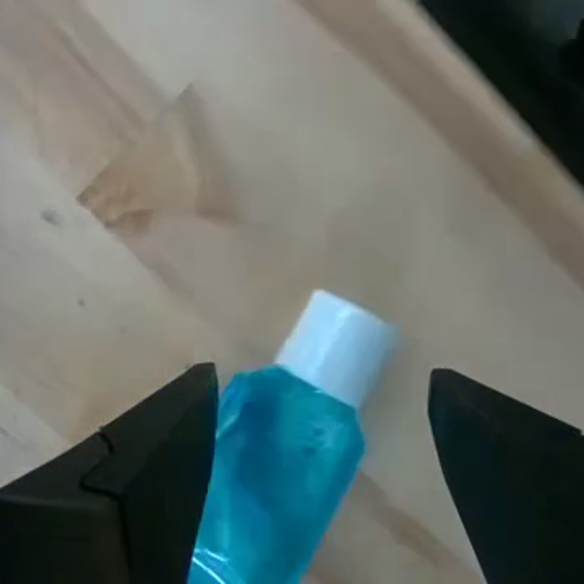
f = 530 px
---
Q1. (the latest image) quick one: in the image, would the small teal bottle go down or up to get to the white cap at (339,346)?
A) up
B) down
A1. A)

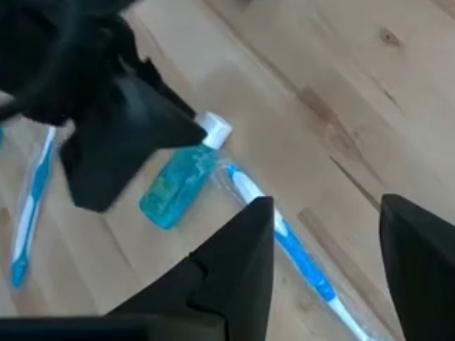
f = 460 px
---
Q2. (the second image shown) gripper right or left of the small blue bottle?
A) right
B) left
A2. A)

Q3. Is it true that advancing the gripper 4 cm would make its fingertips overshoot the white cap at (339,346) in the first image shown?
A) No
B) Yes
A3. B)

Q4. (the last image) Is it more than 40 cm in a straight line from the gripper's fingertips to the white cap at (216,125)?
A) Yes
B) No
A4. B)

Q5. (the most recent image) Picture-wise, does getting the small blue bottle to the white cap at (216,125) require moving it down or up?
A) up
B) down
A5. A)

